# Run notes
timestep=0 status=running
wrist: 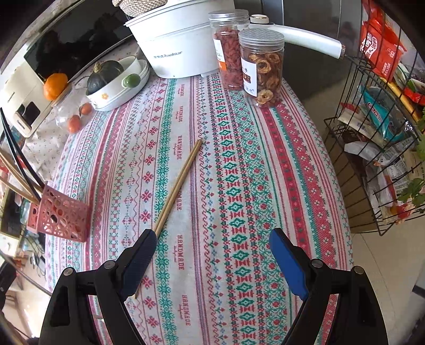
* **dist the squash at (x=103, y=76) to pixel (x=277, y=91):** 14 inches
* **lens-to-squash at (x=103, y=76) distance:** 9 inches
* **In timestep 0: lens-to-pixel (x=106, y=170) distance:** 10 inches
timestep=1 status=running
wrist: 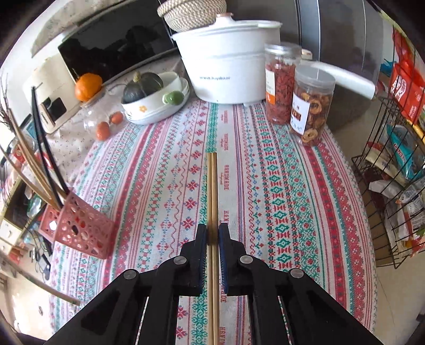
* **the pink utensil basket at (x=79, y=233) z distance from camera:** 6 inches
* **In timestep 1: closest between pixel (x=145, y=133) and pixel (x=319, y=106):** Pixel (x=319, y=106)
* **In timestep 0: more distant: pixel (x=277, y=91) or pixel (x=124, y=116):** Pixel (x=124, y=116)
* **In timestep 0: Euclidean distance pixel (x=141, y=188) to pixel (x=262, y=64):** 9 inches
